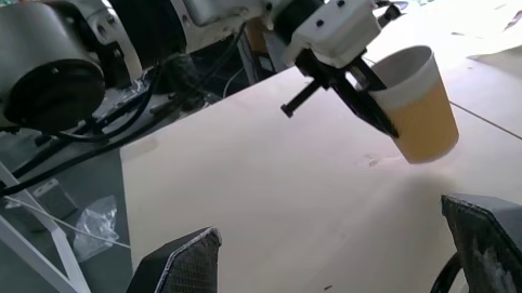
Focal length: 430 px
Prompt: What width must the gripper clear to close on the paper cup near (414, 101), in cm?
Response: 5.2

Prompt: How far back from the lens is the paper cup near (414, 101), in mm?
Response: 344

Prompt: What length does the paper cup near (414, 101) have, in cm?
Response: 9.9

